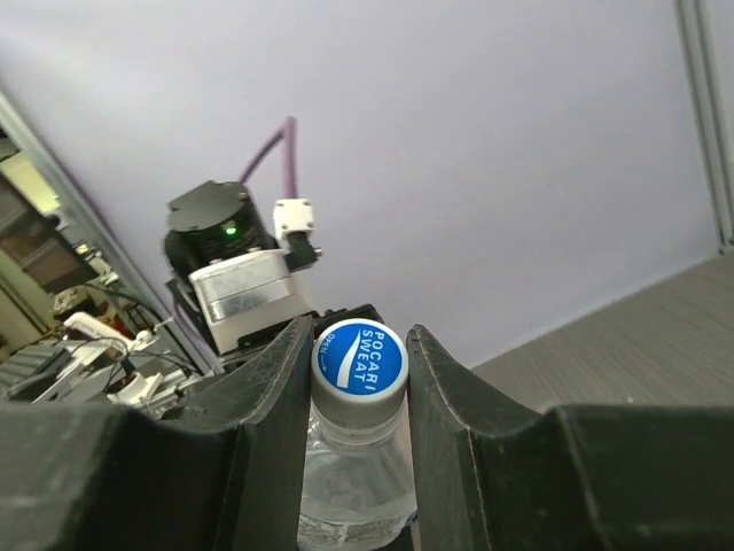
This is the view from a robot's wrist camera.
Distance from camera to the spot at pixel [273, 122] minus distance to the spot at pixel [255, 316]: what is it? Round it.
19 inches
